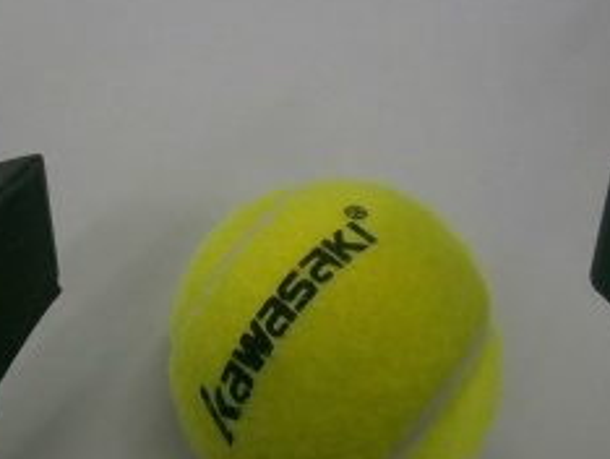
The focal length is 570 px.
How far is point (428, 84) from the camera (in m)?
0.200
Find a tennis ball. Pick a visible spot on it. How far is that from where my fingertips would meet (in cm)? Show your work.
Where the fingertips would meet: at (314, 179), depth ≈ 11.2 cm
Tennis ball: at (334, 371), depth ≈ 8.6 cm
Forward = object depth - fingertip depth = 8.6 - 11.2 = -2.6 cm
Right of the fingertips ≈ 0.1 cm
Down from the fingertips ≈ 2.9 cm
Straight-line distance = sqrt(forward^2 + right^2 + down^2) = sqrt((-2.6)^2 + 0.1^2 + 2.9^2) = 3.9 cm
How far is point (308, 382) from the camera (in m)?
0.086
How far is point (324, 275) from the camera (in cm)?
9.1
